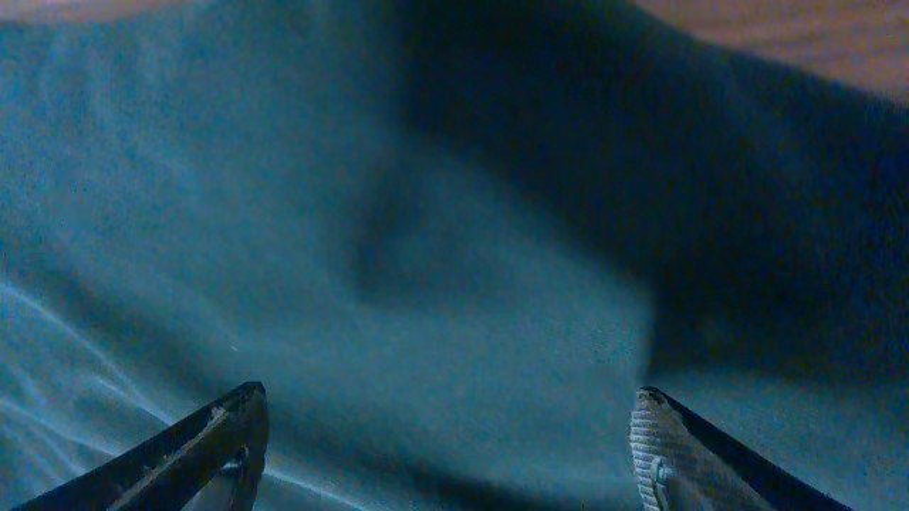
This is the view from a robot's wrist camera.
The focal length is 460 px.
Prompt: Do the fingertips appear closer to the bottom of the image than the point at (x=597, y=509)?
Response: No.

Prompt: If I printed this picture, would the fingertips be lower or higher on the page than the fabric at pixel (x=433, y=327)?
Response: Lower.

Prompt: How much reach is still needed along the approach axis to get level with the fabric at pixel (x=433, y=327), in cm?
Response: Roughly 3.3 centimetres.

